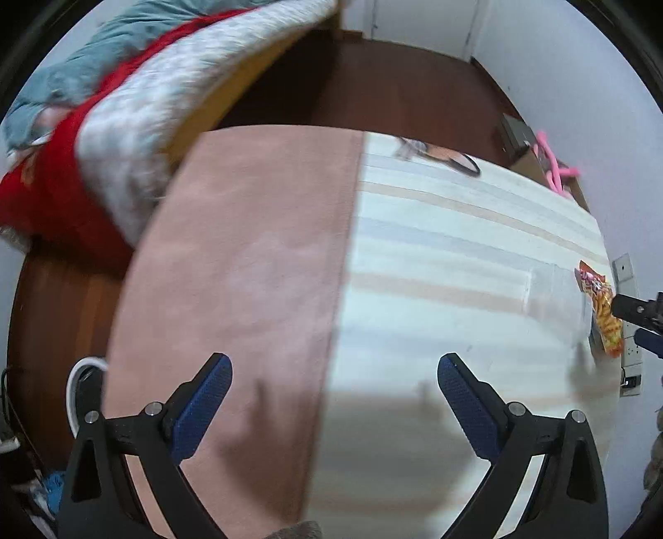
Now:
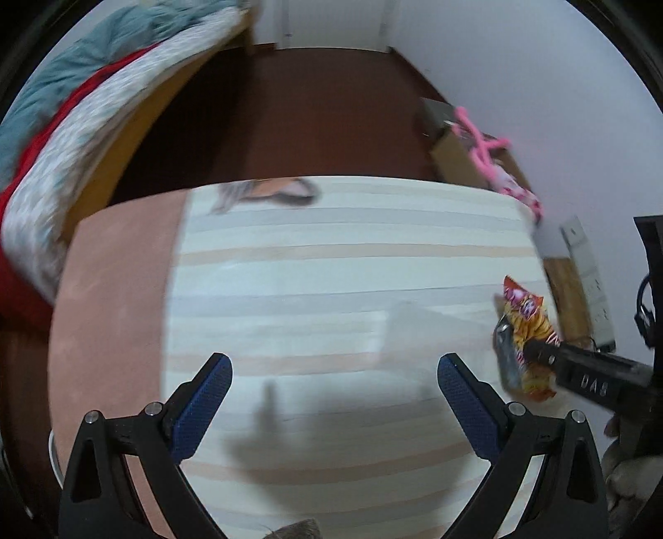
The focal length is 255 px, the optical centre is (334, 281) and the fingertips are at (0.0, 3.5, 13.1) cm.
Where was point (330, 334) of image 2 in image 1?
[500, 280]
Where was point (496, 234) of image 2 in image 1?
[585, 239]
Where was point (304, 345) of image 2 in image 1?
[483, 284]
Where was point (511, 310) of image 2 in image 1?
[586, 287]
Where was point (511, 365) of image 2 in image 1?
[594, 328]
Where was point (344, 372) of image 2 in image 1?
[510, 313]
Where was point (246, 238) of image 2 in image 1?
[429, 186]
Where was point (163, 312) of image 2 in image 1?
[347, 229]
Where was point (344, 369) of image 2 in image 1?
[509, 311]
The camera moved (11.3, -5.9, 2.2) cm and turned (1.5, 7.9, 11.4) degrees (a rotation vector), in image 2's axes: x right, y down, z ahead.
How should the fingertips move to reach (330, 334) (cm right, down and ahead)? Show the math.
Same point in image 1: (500, 280)
Lens distortion: too large to triangulate
Depth by eye: about 17.7 cm
Right of the camera = (x - centre x) * depth / focal length = (330 - 334) * 17.7 / 255 = -0.3 cm
Down from the camera = (y - centre y) * depth / focal length = (334 - 281) * 17.7 / 255 = 3.7 cm
From the fingertips = (right, down, depth) - fingertips = (-0.3, 3.7, 17.7) - (0.0, 3.5, 13.1) = (-0.3, 0.2, 4.6) cm
Would the fingertips close on that exact spot? no
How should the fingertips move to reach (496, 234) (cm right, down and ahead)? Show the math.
Same point in image 1: (585, 239)
Lens distortion: too large to triangulate
Depth by eye: about 22.8 cm
Right of the camera: about 17.2 cm
Down from the camera: about -5.1 cm
From the fingertips = (right, down, depth) - fingertips = (17.2, -5.1, 22.8) - (0.0, 3.5, 13.1) = (17.2, -8.6, 9.7) cm
Would the fingertips close on that exact spot? no
